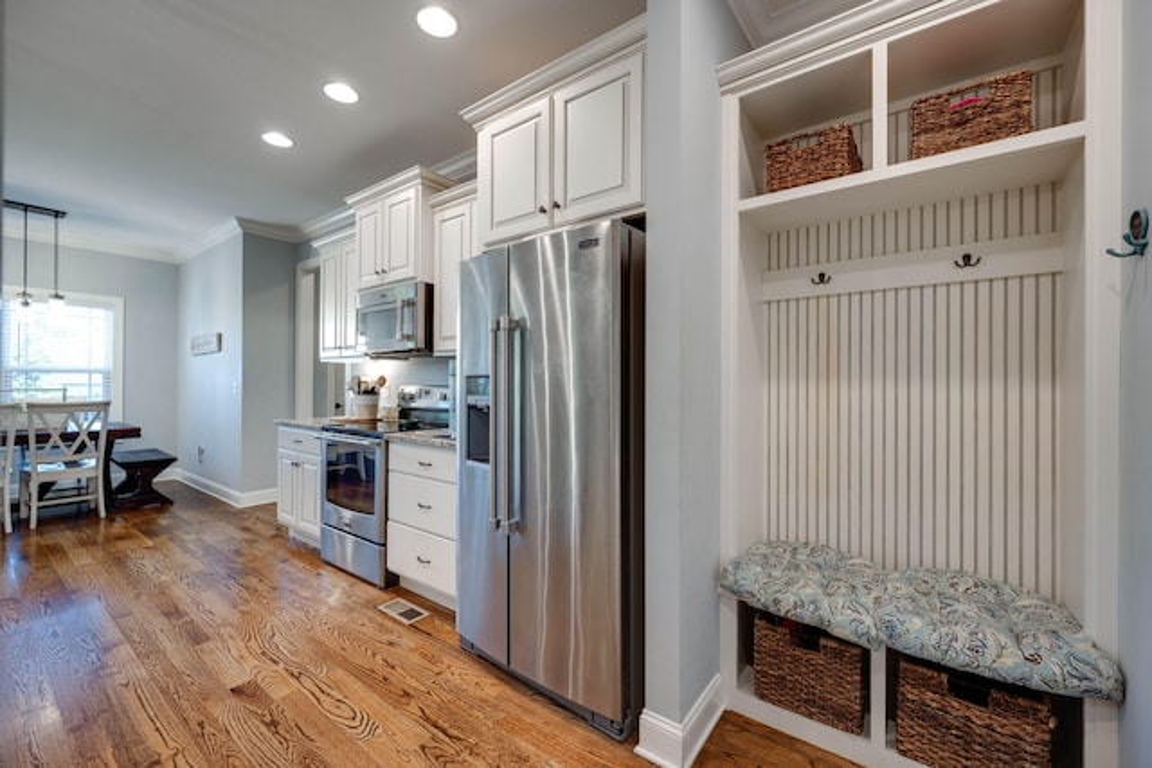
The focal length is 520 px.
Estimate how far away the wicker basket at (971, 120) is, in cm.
165.0
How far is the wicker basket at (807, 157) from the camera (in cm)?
191.7
